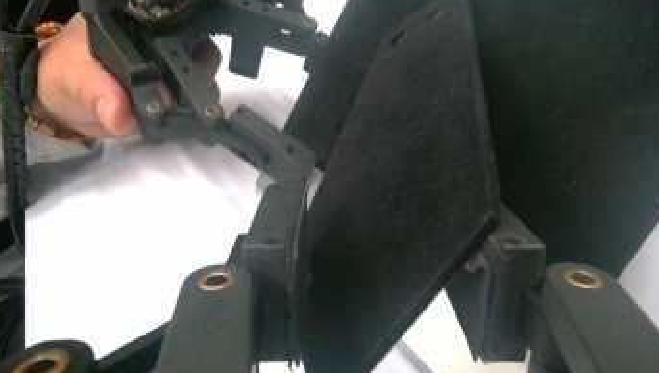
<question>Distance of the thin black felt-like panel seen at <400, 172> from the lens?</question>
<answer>96 millimetres</answer>
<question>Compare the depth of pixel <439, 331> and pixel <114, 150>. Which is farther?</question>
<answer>Pixel <114, 150></answer>
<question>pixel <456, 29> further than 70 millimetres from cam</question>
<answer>Yes</answer>
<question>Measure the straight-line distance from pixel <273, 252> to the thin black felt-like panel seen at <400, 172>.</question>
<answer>38 millimetres</answer>
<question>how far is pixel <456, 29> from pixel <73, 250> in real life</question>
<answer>232 millimetres</answer>
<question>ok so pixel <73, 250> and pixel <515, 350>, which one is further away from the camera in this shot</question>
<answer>Pixel <73, 250></answer>
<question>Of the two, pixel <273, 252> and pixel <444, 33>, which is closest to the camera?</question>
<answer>Pixel <273, 252></answer>
